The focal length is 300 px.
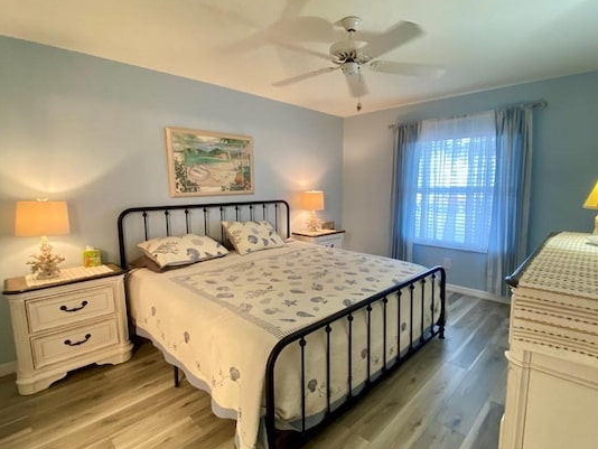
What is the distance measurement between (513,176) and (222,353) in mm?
3421

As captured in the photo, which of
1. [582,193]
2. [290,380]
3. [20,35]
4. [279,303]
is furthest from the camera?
[582,193]

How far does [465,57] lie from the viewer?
8.07 feet

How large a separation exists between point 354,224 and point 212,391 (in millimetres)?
3659

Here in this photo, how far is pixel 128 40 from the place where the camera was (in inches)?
91.3

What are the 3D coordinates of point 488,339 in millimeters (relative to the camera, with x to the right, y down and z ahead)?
(1744, 1052, 2620)

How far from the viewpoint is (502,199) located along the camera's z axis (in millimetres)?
3250

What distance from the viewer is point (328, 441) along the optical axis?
5.55ft

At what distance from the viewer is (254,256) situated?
10.1ft

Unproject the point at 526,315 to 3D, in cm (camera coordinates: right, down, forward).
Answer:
(82, 33, 102)

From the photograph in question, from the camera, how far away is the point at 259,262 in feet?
9.44

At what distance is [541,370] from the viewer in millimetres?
1039

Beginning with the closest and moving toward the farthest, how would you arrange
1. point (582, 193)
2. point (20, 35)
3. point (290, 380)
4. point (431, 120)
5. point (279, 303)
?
point (290, 380) → point (279, 303) → point (20, 35) → point (582, 193) → point (431, 120)

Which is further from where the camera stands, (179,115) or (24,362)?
(179,115)

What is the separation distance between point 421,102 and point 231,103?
2.49 metres

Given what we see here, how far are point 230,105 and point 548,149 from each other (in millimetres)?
3527

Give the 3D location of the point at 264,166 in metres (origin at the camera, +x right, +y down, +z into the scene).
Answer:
(-0.43, -0.76, 3.86)

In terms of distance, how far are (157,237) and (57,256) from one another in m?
0.78

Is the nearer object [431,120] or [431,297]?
[431,297]

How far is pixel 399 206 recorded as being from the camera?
13.6 ft

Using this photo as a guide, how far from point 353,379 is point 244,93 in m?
3.20

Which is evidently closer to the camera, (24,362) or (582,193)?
(24,362)

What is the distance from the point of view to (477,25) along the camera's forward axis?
1.93 metres
